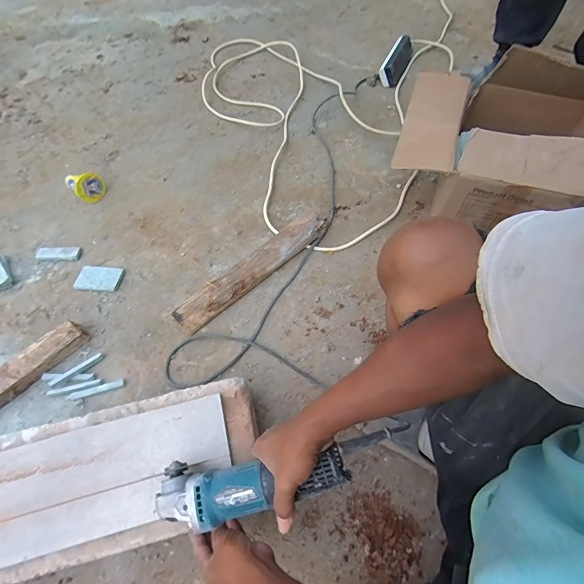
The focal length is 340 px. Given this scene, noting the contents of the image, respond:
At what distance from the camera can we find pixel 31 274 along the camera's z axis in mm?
814

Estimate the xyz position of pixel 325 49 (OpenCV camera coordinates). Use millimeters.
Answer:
(118, -863, 1214)

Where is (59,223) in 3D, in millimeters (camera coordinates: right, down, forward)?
(-610, -179, 893)

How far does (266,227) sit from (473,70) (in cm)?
80.8

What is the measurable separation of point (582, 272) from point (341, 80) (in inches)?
46.36

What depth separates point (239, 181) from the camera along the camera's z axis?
932mm

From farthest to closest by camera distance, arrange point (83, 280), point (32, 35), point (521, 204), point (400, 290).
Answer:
point (32, 35)
point (83, 280)
point (521, 204)
point (400, 290)

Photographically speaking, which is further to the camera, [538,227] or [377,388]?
[377,388]

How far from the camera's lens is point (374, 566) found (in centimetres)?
53.4

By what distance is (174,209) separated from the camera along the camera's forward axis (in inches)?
35.55

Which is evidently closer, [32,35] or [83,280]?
[83,280]

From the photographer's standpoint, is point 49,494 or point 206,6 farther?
point 206,6

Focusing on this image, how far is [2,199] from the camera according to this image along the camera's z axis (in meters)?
0.951

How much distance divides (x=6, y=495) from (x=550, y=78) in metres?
1.129

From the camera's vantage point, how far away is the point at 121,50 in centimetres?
130.8

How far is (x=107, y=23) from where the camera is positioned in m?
1.434

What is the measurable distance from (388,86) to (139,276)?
0.964 m

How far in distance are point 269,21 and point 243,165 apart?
2.766 ft

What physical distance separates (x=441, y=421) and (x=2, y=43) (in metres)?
2.032

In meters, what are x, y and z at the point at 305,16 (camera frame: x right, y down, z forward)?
(0.056, -1.129, 1.397)

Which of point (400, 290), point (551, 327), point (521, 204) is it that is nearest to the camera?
point (551, 327)

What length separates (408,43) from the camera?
1.129 m

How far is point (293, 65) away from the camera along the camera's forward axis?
1183 mm
